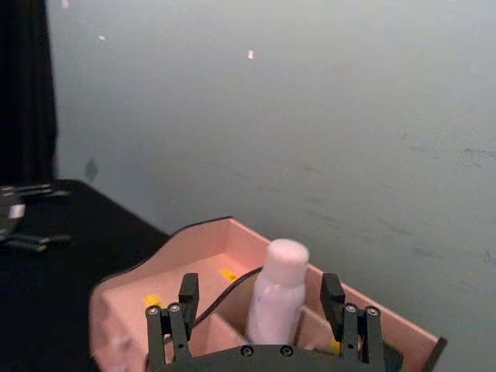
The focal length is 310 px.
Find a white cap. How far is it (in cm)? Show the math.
Pixel: (284, 267)
Edges: (281, 285), (290, 240)
Apparent span = √((290 − 281)² + (285 − 240)²) = 46 px
True span ≈ 3.7 cm
Distance = focal length × true span ÷ apparent span = 310 × 3.7 ÷ 46 = 24.9 cm
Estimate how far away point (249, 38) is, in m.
0.442
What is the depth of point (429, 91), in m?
0.316
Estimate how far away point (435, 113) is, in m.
0.317
